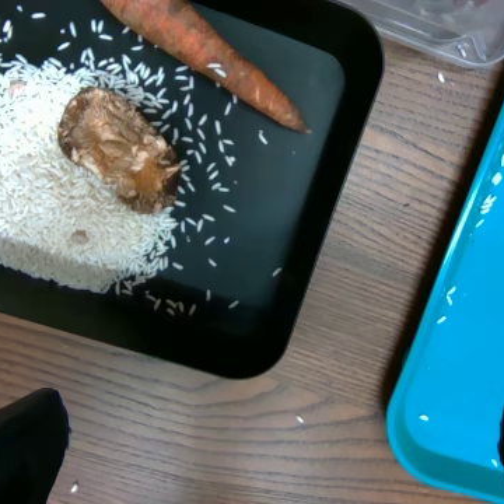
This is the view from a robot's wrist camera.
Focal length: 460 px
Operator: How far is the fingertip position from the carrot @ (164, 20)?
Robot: 196 millimetres in a straight line.
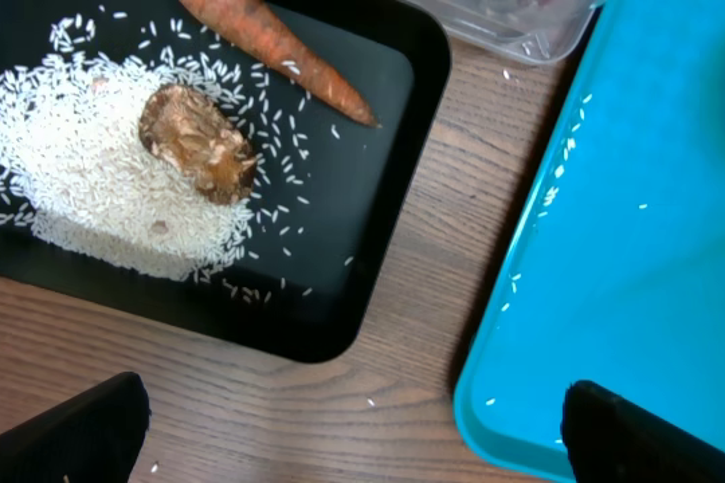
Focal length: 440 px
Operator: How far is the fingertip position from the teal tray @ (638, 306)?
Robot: 262 millimetres in a straight line.
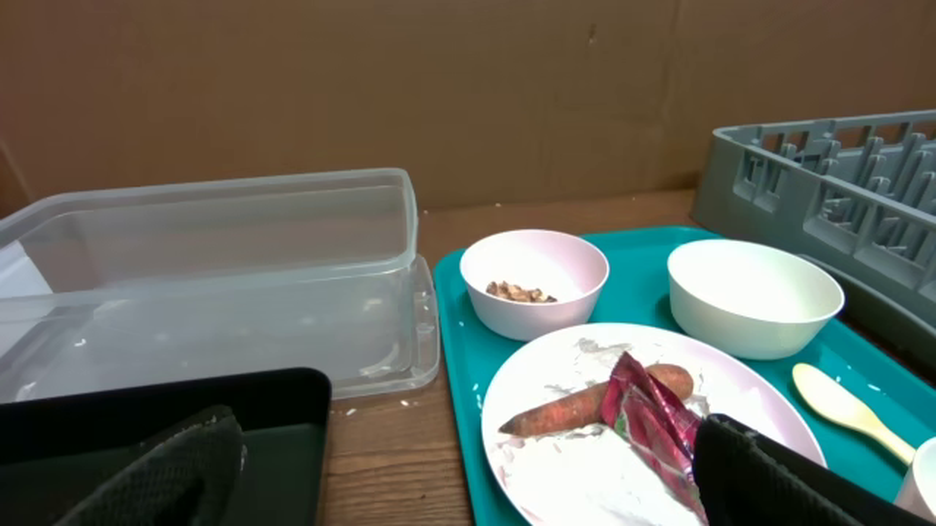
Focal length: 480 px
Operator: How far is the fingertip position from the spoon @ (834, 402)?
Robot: 311 millimetres in a straight line.
